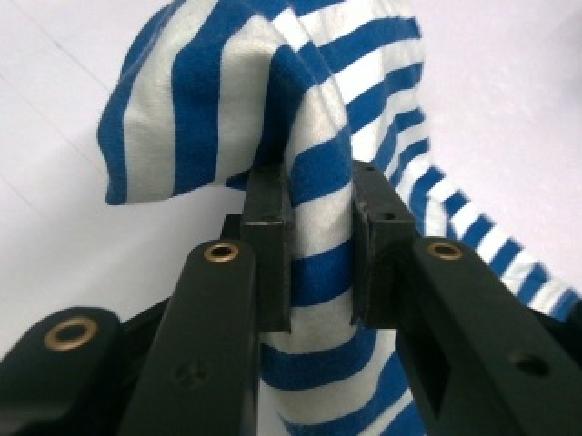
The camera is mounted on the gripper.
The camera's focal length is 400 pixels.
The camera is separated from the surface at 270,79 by 8.7 cm.
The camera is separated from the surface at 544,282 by 18.9 cm.
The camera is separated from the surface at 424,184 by 19.7 cm.
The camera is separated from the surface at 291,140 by 9.1 cm.
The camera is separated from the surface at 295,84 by 8.5 cm.
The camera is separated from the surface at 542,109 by 23.5 cm.
